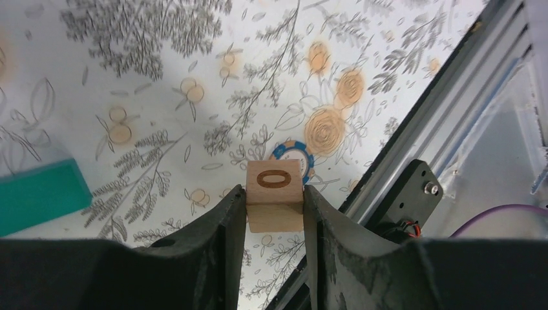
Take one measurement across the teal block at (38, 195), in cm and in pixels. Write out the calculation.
True size ≈ 2.6 cm
Edges: (30, 170), (47, 220)
Size in pixels = √((47 − 30)² + (220 − 170)²) = 53 px
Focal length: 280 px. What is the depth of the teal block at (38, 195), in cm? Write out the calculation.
Depth = focal length × true size / size in pixels = 280 × 2.6 / 53 = 13.7 cm
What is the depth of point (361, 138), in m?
0.243
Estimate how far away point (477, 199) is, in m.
0.367
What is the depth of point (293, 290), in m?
0.253
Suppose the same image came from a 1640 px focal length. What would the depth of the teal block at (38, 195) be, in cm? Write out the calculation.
Depth = focal length × true size / size in pixels = 1640 × 2.6 / 53 = 80.5 cm
